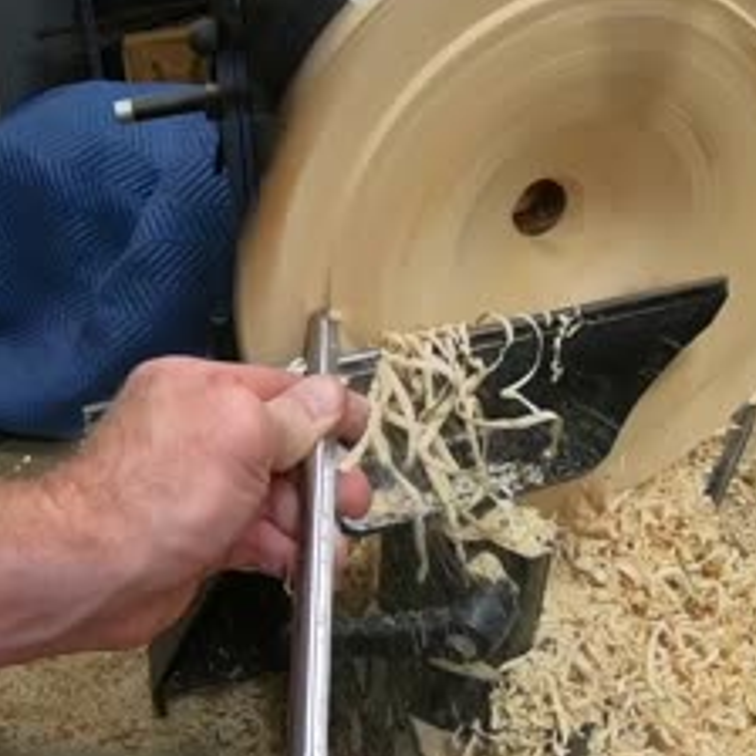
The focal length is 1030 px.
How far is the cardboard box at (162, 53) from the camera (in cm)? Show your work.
Endpoints: (120, 58), (204, 59)
Real span: about 29.0 cm
Apparent span = sqrt((204 - 120)^2 + (59 - 58)^2) = 84 px
Distance = focal length * real span / apparent span = 1030 * 29.0 / 84 = 355.6 cm
